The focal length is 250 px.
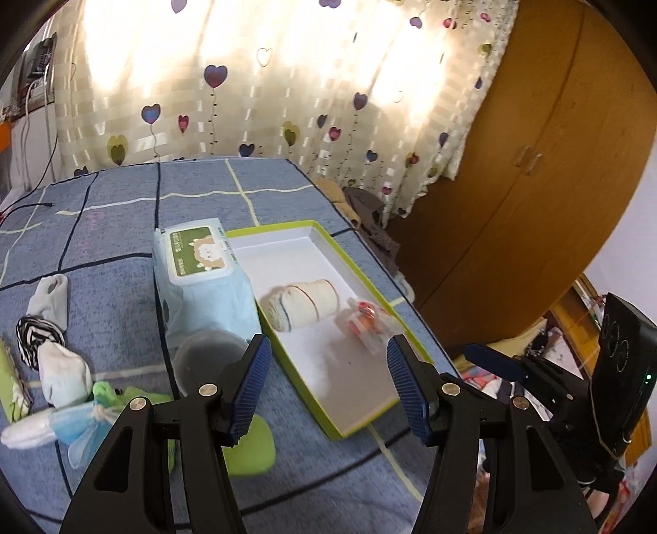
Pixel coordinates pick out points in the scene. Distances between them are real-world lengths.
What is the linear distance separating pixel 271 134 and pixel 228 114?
14.2cm

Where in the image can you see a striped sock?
(39, 335)

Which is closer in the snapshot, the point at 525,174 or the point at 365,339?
the point at 365,339

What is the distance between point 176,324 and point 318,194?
40.0 centimetres

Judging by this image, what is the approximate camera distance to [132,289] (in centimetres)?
23.8

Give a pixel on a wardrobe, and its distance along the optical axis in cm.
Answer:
(534,185), 61.4 cm

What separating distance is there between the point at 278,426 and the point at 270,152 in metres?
0.688

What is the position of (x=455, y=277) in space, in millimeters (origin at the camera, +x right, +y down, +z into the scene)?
(544, 8, 970)

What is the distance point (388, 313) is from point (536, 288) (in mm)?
776

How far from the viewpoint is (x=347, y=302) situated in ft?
1.134

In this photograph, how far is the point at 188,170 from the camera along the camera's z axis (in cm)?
44.9

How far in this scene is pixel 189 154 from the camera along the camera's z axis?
0.527 m

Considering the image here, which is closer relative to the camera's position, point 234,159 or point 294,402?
point 294,402

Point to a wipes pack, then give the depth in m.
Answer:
(201, 275), 0.209 m

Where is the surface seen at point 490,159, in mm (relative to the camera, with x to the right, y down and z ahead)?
(619, -439, 730)

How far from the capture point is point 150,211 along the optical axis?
336mm

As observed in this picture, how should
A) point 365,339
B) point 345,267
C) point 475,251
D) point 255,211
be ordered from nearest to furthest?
point 365,339, point 345,267, point 255,211, point 475,251

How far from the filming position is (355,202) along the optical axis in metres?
0.919

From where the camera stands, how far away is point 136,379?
0.180 meters

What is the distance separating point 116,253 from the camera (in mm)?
259
